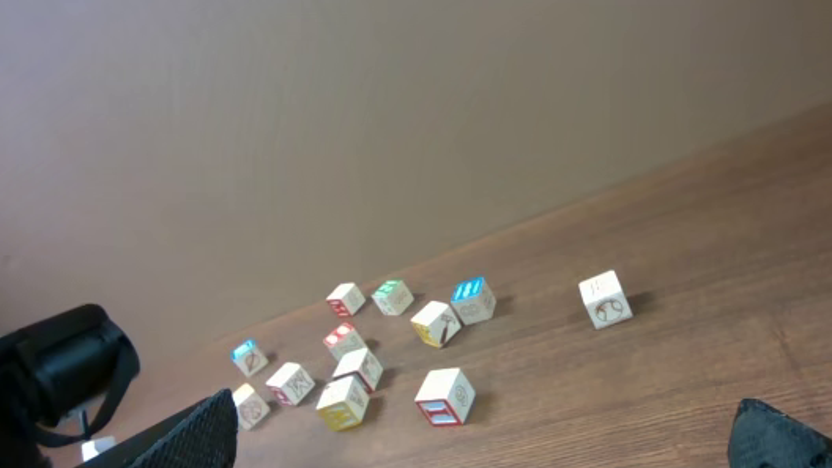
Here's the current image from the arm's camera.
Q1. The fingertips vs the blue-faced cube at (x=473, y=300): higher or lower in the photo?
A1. The fingertips are lower in the photo.

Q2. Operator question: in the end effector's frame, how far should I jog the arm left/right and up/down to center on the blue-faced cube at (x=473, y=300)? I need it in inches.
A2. To line the gripper up with the blue-faced cube at (x=473, y=300) in its own frame, it should move 0.5 inches to the left and 7.1 inches down.

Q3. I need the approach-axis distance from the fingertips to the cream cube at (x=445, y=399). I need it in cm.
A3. 21.1 centimeters along the approach axis.

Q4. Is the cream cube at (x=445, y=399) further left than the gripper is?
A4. Yes.

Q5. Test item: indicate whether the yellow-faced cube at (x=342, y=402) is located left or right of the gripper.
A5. Hmm, left.

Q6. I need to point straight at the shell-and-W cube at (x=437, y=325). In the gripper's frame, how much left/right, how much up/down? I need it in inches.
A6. To line the gripper up with the shell-and-W cube at (x=437, y=325) in its own frame, it should move 1.8 inches to the left and 7.9 inches down.

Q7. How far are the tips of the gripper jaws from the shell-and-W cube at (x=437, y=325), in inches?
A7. I'd put it at 15.1 inches.

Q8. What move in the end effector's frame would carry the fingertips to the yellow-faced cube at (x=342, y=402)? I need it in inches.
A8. You'd move 4.7 inches to the left, 9.1 inches down and 10.0 inches forward.

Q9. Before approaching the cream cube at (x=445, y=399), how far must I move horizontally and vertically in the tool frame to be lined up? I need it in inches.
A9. In the tool frame, pointing the fingers straight at the cream cube at (x=445, y=399) calls for a shift of 1.1 inches to the left and 7.4 inches down.

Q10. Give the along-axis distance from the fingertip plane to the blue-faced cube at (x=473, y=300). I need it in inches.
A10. Around 13.2 inches to go.

